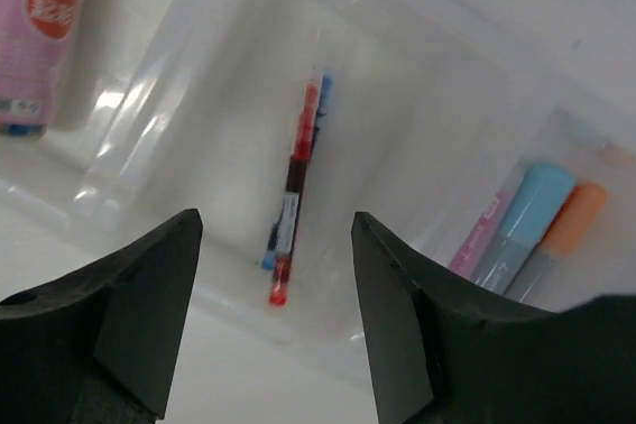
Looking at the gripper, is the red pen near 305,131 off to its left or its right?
right
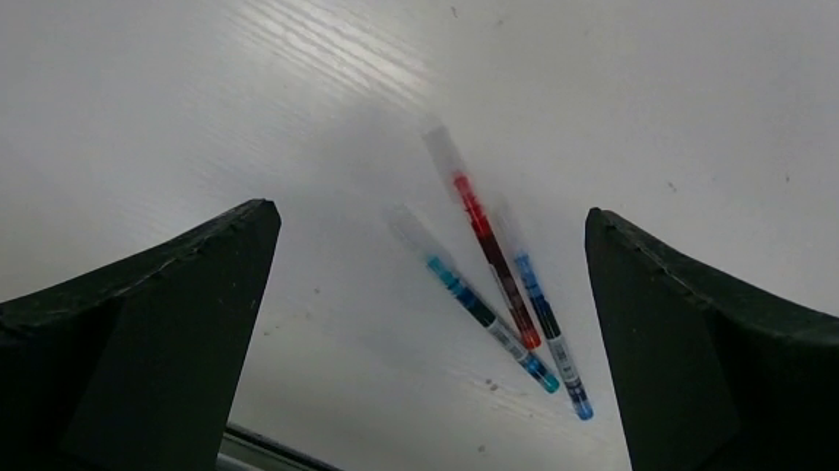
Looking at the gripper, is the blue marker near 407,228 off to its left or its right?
left
